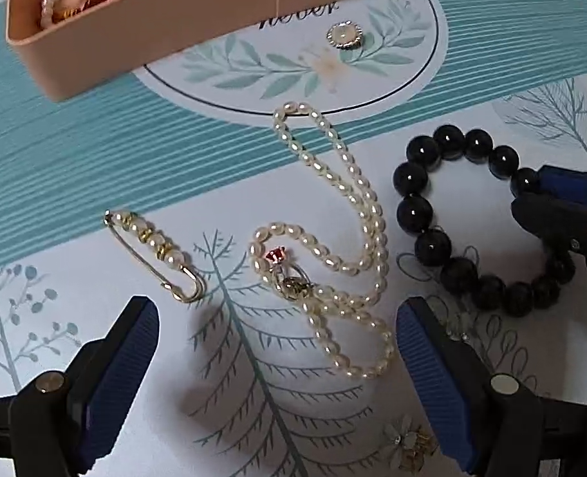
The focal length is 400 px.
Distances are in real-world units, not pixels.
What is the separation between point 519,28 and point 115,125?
10.51 inches

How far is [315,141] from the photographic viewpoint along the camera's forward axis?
174mm

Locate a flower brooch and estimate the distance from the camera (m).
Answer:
(407, 441), 0.134 m

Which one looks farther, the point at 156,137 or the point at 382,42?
the point at 382,42

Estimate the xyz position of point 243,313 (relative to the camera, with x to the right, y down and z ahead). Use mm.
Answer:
(-19, 29, 148)

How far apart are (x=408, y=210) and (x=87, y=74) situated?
0.169 m

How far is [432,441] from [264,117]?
158 millimetres

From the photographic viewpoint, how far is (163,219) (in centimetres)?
15.8

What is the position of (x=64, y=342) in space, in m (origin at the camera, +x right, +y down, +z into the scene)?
(-0.092, 0.045, 0.138)

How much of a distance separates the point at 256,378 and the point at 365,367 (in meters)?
0.041

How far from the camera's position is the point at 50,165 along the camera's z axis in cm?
16.4

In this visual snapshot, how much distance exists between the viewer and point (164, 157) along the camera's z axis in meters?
0.168

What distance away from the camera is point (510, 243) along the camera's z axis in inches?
6.41

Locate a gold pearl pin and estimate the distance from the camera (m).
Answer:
[156, 248], 0.150 m

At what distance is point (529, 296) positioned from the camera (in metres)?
0.146

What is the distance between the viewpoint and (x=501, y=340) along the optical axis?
14.8 cm

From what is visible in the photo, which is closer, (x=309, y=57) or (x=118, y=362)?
(x=118, y=362)

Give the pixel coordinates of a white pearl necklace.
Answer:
(372,224)

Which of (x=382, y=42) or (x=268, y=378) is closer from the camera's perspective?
(x=268, y=378)

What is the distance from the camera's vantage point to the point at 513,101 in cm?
19.1

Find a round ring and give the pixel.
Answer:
[344, 36]
